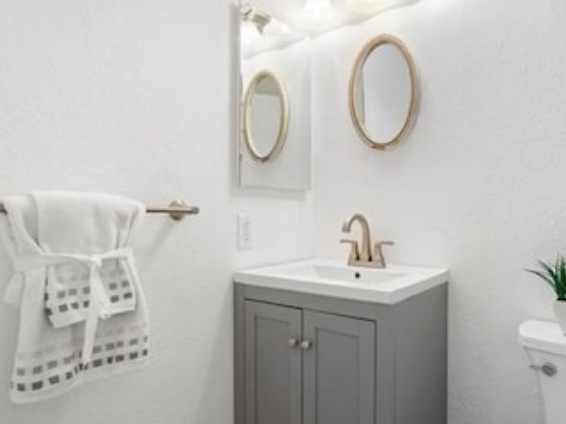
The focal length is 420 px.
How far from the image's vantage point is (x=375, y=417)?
1170 mm

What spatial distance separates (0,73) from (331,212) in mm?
1218

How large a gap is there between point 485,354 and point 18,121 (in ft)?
4.98

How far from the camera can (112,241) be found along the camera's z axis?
3.46 ft

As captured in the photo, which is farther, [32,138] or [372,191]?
[372,191]

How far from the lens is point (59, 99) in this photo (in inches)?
42.9

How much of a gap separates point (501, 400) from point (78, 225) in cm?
138

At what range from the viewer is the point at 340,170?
1.78 meters

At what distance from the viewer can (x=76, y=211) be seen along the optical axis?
3.24ft

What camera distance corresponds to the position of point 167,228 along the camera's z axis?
4.32 ft

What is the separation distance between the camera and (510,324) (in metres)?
1.33

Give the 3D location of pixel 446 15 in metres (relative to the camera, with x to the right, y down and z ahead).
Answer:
(0.61, -0.72, 1.49)

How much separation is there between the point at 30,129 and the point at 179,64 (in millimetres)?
494

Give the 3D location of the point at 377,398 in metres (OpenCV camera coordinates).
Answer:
(0.27, 0.52, 1.17)

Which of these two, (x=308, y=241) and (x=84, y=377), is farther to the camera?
(x=308, y=241)

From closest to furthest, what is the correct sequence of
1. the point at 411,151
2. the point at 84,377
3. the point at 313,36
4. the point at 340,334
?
the point at 84,377 < the point at 340,334 < the point at 411,151 < the point at 313,36

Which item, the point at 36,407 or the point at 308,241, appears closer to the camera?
the point at 36,407

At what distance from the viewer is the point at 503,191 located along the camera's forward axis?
4.46 feet

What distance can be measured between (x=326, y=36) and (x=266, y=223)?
87 cm

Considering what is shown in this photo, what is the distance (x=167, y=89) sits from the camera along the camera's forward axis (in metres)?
1.32

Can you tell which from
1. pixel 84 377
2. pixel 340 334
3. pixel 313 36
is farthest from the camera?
pixel 313 36

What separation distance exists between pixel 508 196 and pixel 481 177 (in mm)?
110

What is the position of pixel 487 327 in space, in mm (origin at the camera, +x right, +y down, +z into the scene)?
(702, 392, 1384)
